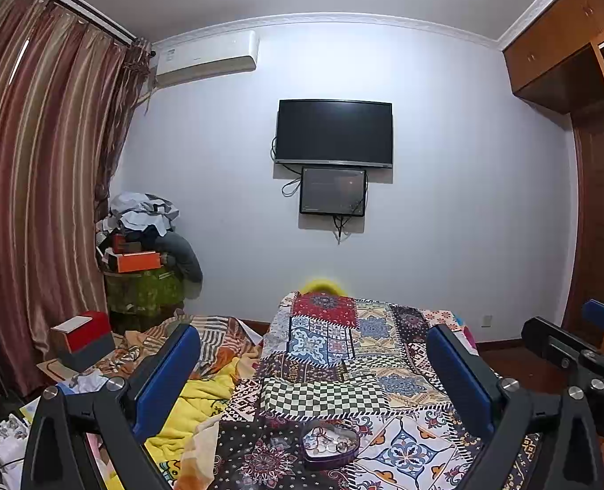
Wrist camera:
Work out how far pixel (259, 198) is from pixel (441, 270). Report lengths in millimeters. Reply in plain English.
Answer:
The vector from pixel (259, 198) to pixel (441, 270) has a length of 1298 mm.
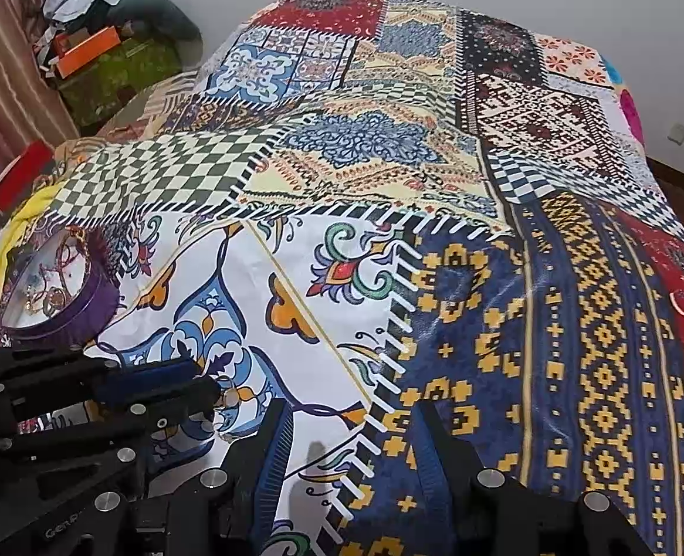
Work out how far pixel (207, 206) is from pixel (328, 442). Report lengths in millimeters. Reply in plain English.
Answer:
The vector from pixel (207, 206) to pixel (328, 442) has a length of 163 mm.
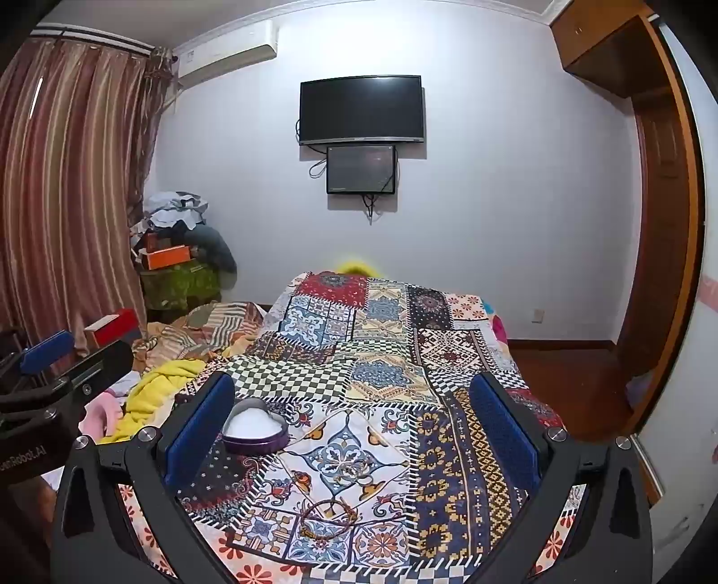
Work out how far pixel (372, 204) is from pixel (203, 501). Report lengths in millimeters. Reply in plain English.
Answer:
The vector from pixel (372, 204) to pixel (203, 501) has a length of 1574 mm.
